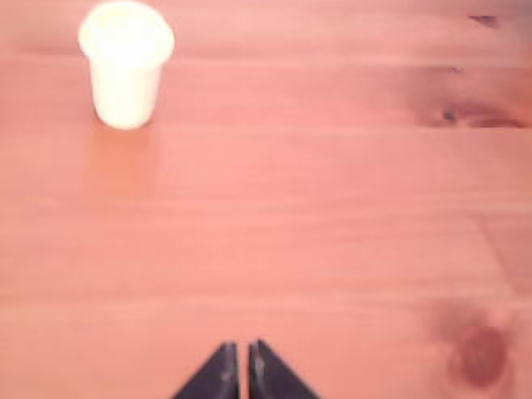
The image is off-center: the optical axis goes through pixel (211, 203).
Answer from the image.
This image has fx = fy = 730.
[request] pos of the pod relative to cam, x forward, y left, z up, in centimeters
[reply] 27.9, 3.3, 5.4
